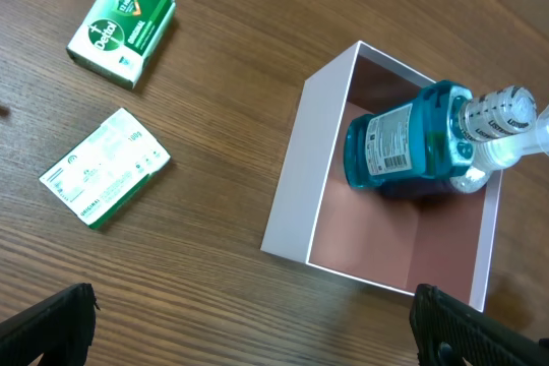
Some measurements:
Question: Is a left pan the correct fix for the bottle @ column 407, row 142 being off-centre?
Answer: no

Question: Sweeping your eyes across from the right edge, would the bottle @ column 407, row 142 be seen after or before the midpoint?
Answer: before

